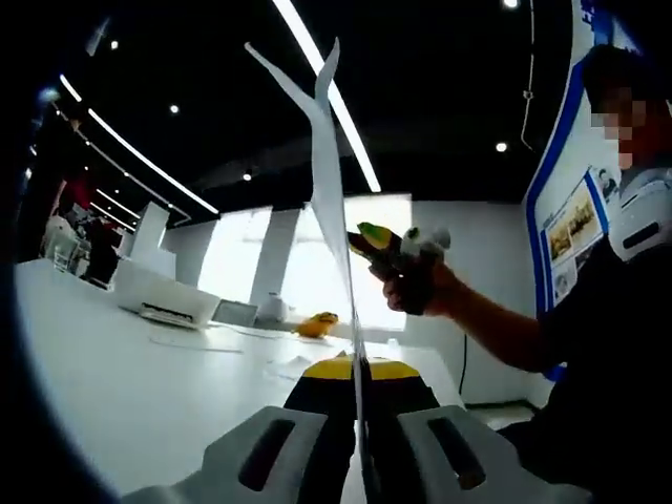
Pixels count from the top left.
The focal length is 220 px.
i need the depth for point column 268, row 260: 3.27 m, roughly.
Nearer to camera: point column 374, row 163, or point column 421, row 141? Looks like point column 421, row 141.
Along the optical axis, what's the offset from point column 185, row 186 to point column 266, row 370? Roughly -2.62 m.
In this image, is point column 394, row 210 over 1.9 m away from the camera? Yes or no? yes
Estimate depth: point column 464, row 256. Its depth is about 2.37 m.
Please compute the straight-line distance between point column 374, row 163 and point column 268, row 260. Roughly 2.13 m in a straight line.
